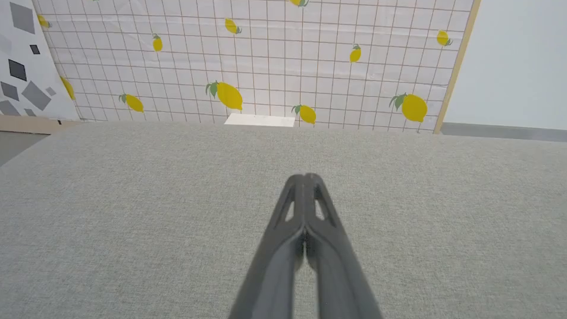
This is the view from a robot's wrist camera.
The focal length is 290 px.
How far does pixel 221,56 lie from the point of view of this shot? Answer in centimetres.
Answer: 83.9
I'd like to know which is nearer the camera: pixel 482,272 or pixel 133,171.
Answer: pixel 482,272
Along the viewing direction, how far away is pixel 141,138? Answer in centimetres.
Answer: 39.8
